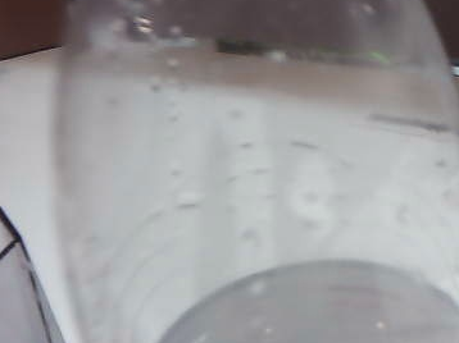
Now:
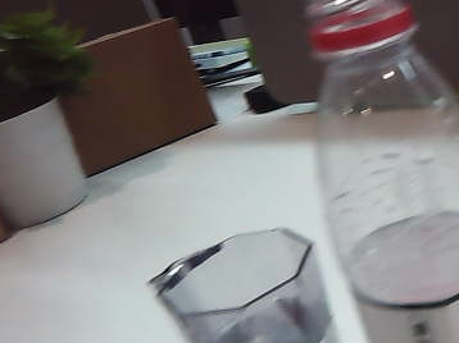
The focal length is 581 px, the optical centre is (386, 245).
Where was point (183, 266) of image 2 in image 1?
out of view
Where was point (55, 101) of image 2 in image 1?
out of view
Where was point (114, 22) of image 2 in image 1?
out of view
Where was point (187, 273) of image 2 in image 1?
out of view
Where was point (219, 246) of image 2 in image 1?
out of view
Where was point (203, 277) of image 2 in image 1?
out of view
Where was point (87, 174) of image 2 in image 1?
out of view
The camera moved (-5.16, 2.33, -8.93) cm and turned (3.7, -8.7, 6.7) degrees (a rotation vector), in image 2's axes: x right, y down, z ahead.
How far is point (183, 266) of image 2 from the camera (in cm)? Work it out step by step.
Match in image 1: out of view, so can't triangulate
Estimated depth ≈ 31.8 cm
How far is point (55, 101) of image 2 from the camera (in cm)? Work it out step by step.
Match in image 1: out of view, so can't triangulate
Estimated depth ≈ 78.4 cm
